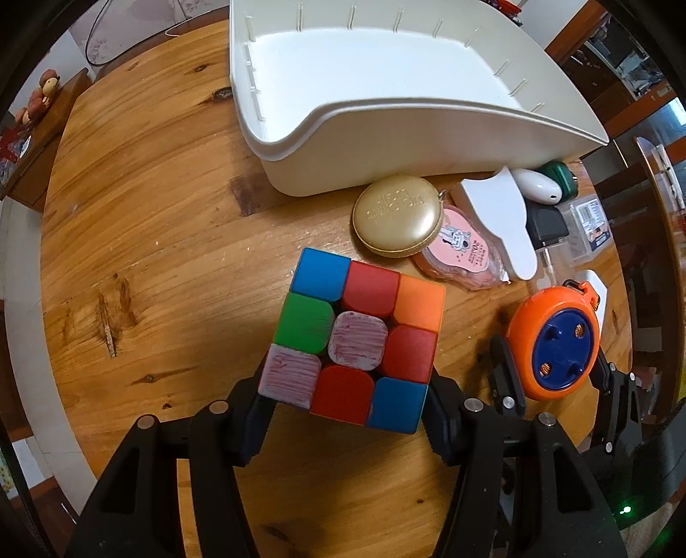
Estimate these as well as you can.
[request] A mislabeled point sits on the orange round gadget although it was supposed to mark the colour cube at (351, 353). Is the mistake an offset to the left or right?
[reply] right
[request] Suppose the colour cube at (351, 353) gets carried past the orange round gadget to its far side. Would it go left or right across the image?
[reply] right
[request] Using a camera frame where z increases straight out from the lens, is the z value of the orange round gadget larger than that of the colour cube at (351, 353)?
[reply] yes
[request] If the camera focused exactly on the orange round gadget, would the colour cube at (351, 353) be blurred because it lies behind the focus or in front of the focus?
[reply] in front of the focus
